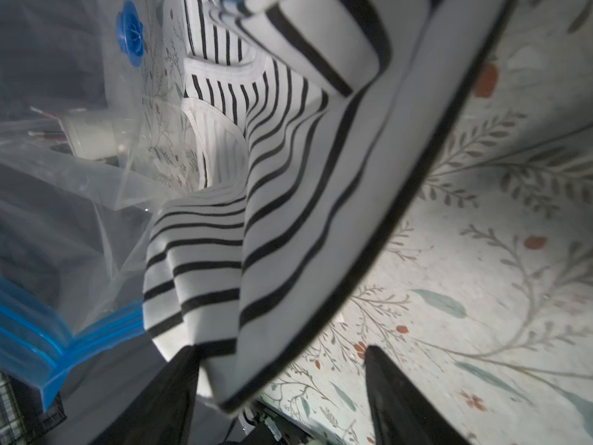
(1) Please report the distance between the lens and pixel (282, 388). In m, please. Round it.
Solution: Approximately 0.36 meters.
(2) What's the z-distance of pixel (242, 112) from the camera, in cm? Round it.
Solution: Its depth is about 20 centimeters.
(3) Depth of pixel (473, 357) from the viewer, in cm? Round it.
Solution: Maybe 13 centimeters.
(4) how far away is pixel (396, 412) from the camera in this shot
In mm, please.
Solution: It's roughly 74 millimeters from the lens.
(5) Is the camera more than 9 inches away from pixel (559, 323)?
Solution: nope
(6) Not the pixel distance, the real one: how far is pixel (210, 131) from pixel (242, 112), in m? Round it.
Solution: Looks like 0.06 meters.
